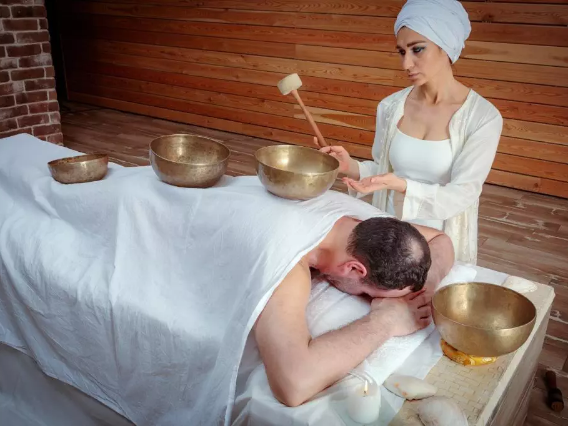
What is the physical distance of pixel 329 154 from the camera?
181 centimetres

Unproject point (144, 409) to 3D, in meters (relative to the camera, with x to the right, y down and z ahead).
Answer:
(-0.39, 0.55, 1.52)

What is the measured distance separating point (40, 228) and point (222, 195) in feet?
2.18

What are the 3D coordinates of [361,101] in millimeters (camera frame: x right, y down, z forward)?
(681, -979, 4741)

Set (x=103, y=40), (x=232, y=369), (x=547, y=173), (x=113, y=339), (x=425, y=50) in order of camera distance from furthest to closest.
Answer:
1. (x=103, y=40)
2. (x=547, y=173)
3. (x=425, y=50)
4. (x=113, y=339)
5. (x=232, y=369)

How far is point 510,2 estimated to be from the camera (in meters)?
3.88

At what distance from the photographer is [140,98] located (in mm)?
6287

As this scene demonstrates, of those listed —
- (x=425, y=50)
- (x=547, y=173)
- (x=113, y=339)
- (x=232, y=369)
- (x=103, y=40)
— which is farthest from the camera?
(x=103, y=40)

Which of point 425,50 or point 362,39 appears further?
point 362,39

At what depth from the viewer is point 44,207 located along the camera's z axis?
6.14 feet

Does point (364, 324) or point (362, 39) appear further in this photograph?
point (362, 39)

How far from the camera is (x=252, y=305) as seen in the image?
1330 millimetres

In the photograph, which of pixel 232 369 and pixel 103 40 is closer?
pixel 232 369

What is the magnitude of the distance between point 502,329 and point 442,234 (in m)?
0.64

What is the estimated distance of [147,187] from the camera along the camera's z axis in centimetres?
170

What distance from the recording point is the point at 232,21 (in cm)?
531

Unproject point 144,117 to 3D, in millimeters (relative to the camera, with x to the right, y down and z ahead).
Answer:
(-1602, -1098, 6219)

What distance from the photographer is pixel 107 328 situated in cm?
157

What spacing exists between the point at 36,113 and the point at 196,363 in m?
3.39

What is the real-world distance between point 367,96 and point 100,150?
2.41 m

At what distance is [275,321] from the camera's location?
128 centimetres

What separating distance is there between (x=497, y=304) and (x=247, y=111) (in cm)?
439

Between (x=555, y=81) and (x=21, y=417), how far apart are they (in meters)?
3.85
